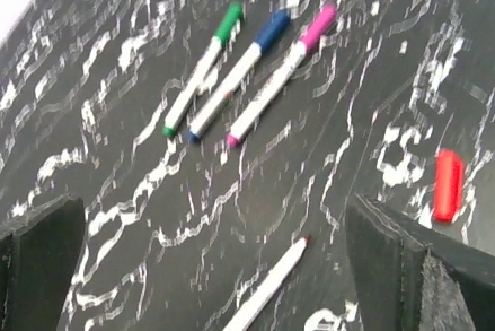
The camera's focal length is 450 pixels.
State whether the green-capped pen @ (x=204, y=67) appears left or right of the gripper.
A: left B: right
A
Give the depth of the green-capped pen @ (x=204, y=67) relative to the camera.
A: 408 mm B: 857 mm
A
